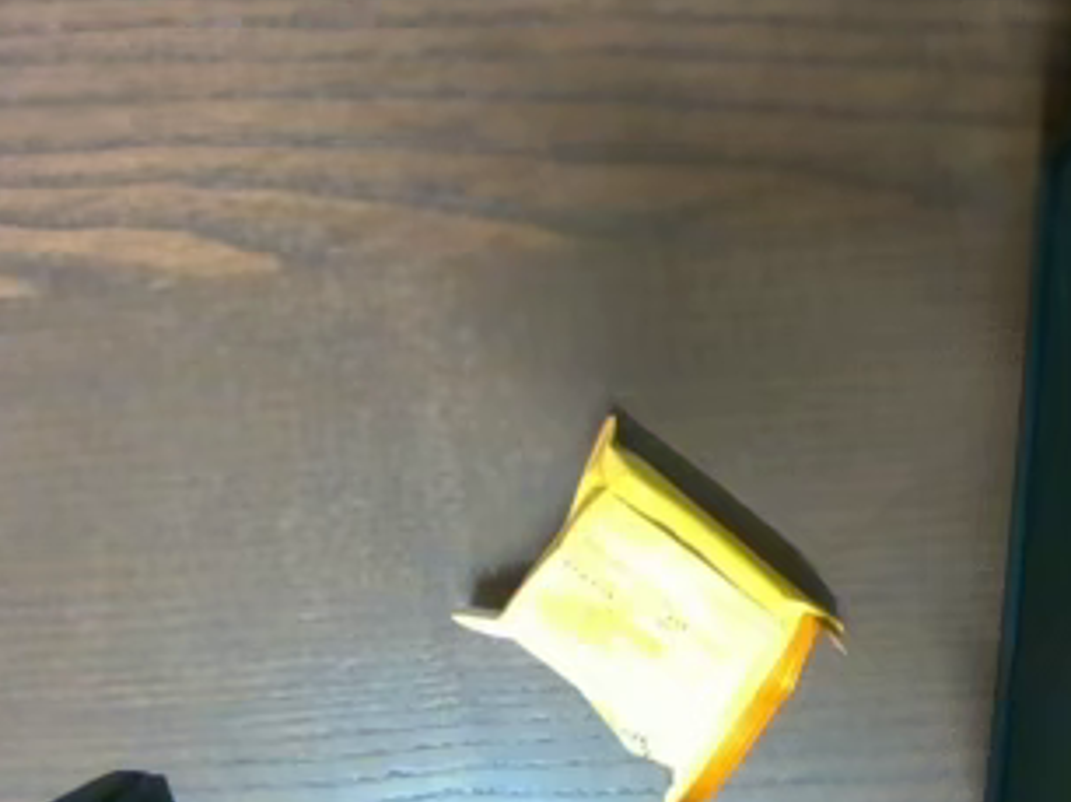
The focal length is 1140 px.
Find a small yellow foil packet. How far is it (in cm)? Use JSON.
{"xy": [656, 611], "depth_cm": 25.1}
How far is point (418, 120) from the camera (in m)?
0.291
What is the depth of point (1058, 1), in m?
0.299
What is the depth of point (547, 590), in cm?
25.1
